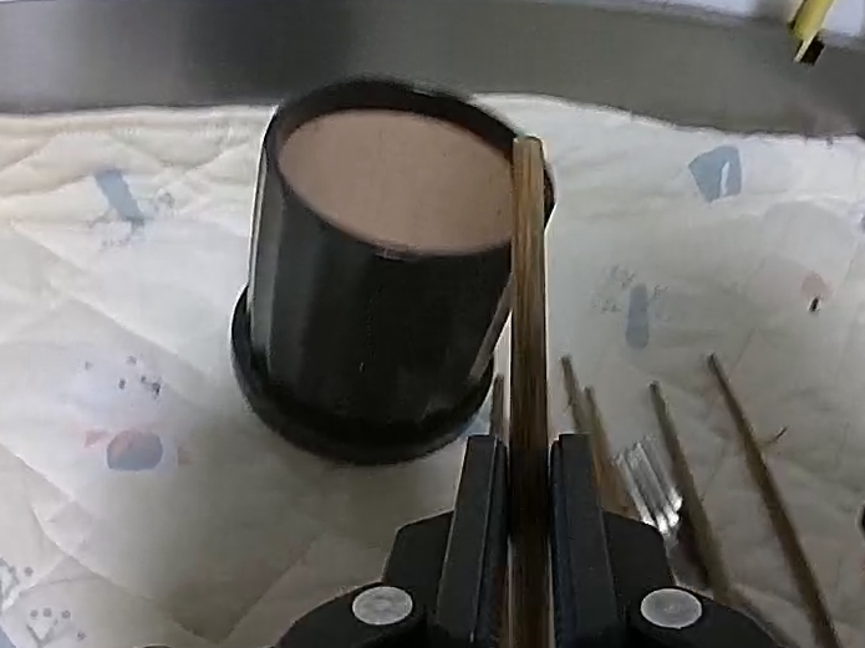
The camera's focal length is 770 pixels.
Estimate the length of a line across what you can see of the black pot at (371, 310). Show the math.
True span ≈ 14.8 cm
Opposite edges: (344, 460), (409, 86)
Span in the image = √((409 − 344)² + (460 − 86)²) = 380 px
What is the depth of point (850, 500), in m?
0.35
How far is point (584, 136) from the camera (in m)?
0.45
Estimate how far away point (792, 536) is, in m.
0.32
